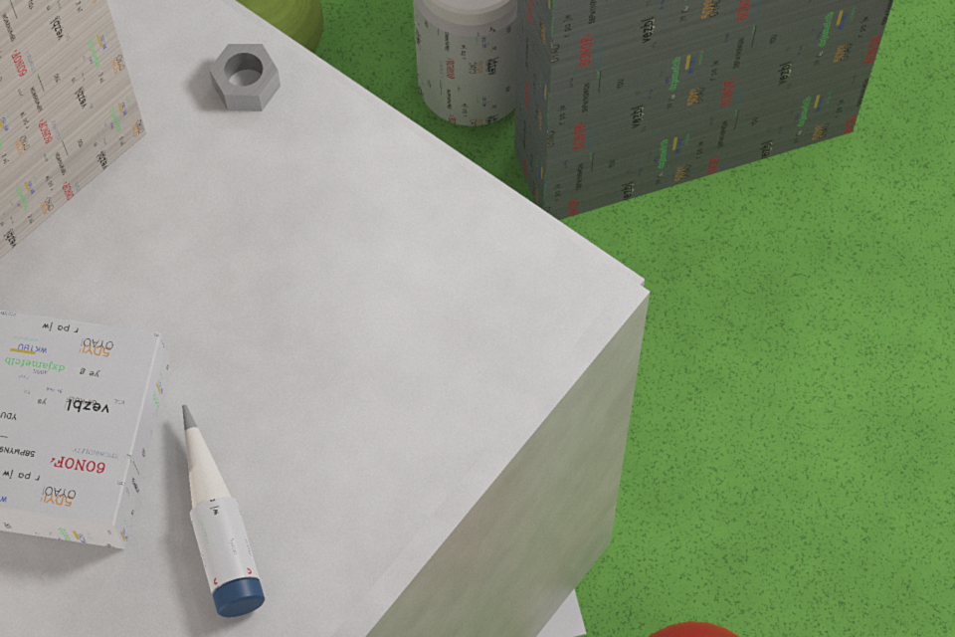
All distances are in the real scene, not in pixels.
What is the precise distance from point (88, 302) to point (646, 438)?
0.414m

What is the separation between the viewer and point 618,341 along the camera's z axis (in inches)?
34.49

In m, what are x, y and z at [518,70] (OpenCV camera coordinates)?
(0.023, -0.139, 1.175)

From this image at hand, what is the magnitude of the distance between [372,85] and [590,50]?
0.780 feet

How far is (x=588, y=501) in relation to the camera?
40.62 inches

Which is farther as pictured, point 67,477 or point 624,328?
point 624,328

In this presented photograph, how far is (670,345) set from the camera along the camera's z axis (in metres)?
1.211

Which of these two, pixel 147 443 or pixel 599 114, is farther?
pixel 599 114

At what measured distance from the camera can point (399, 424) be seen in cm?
84.6

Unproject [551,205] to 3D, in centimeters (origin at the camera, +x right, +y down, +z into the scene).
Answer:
(4.3, -6.6, 122.5)

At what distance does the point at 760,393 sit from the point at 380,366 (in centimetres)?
39.6

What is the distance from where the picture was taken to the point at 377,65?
4.238ft

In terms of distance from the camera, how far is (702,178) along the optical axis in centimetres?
125.7

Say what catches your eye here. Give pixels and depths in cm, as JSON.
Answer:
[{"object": "nut", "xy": [240, 62], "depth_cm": 91.1}]

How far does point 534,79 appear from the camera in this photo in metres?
1.137

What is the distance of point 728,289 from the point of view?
1226 mm

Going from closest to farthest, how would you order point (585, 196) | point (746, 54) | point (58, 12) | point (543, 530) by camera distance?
1. point (58, 12)
2. point (543, 530)
3. point (746, 54)
4. point (585, 196)

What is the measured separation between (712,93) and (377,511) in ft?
1.399
